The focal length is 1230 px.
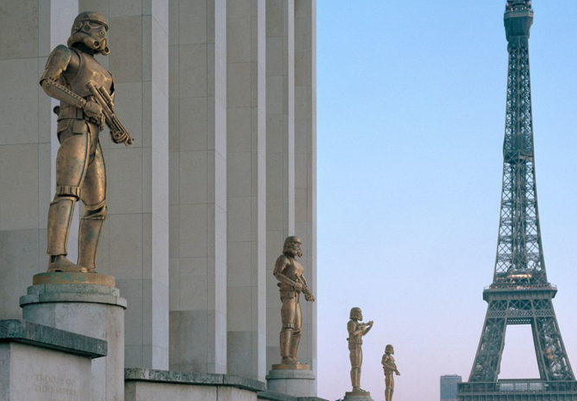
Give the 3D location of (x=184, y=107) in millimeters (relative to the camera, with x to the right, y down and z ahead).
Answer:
(-2223, -1975, 26271)

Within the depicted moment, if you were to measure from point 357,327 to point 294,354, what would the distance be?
635 inches

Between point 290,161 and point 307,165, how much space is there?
183 inches

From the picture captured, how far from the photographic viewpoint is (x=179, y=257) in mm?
25863

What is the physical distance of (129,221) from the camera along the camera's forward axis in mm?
21518

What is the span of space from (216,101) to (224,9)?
2.26 meters

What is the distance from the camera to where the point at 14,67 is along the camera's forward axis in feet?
59.6

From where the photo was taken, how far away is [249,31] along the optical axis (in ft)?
98.7

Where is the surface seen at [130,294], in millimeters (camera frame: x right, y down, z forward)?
(-2731, 1622, 21284)

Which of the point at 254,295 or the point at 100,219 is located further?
the point at 254,295

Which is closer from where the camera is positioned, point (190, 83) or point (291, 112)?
point (190, 83)

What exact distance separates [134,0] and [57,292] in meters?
11.2

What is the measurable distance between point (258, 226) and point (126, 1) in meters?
9.17

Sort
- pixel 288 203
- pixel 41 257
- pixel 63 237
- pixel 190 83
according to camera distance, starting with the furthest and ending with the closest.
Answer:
pixel 288 203 → pixel 190 83 → pixel 41 257 → pixel 63 237

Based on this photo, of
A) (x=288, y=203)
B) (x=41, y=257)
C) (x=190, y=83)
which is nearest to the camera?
(x=41, y=257)

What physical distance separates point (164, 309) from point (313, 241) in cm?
1751

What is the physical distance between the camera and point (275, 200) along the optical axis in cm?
3523

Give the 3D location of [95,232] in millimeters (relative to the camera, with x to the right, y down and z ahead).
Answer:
(-1930, 318, 12306)

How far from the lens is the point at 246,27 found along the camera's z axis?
30.1m

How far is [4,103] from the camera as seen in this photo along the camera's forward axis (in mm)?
18157

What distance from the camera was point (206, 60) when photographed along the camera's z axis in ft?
86.0

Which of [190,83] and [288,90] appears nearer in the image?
[190,83]

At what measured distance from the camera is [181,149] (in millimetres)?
26264
